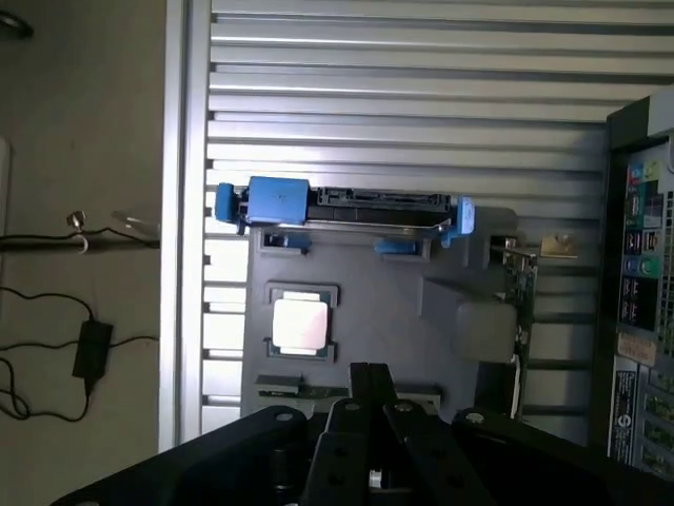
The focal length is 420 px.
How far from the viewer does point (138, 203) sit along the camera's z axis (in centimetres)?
121.4

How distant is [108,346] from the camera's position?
1216 mm

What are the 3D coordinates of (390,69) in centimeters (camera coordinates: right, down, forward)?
(4.5, -15.6, 34.2)

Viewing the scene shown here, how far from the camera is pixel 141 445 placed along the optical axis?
4.028ft

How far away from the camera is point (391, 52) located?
341 mm

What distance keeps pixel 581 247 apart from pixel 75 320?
132.7 cm

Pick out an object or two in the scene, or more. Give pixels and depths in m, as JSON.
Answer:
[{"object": "holder", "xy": [368, 285], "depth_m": 0.338}, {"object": "CPU", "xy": [299, 323], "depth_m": 0.326}, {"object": "ram", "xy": [317, 389], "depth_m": 0.338}]

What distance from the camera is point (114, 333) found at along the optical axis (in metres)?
1.21

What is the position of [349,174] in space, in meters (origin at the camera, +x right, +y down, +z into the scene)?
(0.011, -0.069, 0.345)

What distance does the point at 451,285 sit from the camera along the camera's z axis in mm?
292

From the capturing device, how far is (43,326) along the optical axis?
1.22 m

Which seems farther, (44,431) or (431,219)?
(44,431)

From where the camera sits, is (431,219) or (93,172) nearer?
(431,219)

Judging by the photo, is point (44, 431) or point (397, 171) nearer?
point (397, 171)

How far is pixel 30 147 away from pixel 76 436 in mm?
883

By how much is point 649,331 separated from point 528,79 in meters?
0.21

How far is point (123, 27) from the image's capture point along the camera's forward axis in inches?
47.69

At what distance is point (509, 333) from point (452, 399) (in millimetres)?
160
